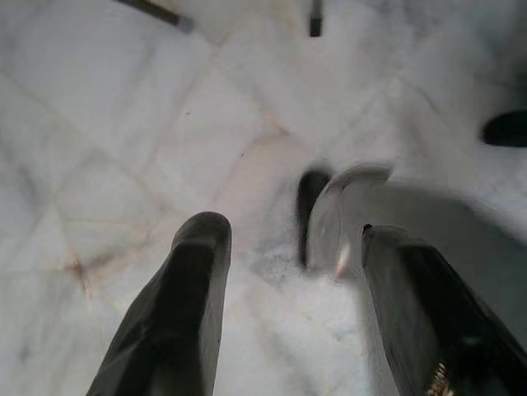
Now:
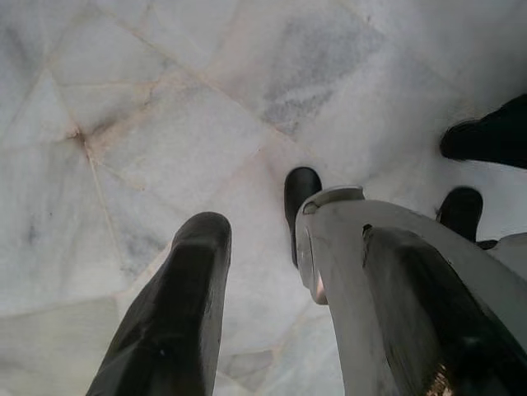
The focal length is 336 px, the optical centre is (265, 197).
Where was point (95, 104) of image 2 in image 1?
[95, 240]
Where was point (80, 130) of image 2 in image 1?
[78, 262]
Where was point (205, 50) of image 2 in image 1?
[201, 201]
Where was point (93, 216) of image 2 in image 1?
[85, 341]
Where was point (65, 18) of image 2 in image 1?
[73, 161]
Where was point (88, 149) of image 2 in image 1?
[85, 281]
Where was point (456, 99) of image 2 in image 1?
hidden
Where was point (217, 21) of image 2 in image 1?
[214, 176]
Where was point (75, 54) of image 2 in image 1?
[79, 194]
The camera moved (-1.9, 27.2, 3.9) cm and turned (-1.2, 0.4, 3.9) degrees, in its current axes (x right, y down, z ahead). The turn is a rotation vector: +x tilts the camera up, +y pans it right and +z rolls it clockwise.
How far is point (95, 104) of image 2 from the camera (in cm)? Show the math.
Same point in image 1: (95, 240)
Lens distortion: small
Without the rotation = (95, 240) rotated by (1.2, -0.4, -3.9) degrees = (96, 245)
Disparity in y = 245 - 104 = 141 px
Pixels from centre = 245 - 197 = 48 px
Depth = (focal length * move down - pixels from centre * move ahead) / disparity = (336 * 27.2 - 48 * 3.9) / 141 = (9139.2 - 187.2) / 141 = 8952 / 141 = 63.5 cm
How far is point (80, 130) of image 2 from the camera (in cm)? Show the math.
Same point in image 1: (78, 262)
Lens distortion: small
Without the rotation = (78, 262) rotated by (1.2, -0.4, -3.9) degrees = (80, 268)
Disparity in y = 268 - 130 = 138 px
Pixels from centre = 268 - 197 = 71 px
Depth = (focal length * move down - pixels from centre * move ahead) / disparity = (336 * 27.2 - 71 * 3.9) / 138 = (9139.2 - 276.9) / 138 = 8862.3 / 138 = 64.2 cm
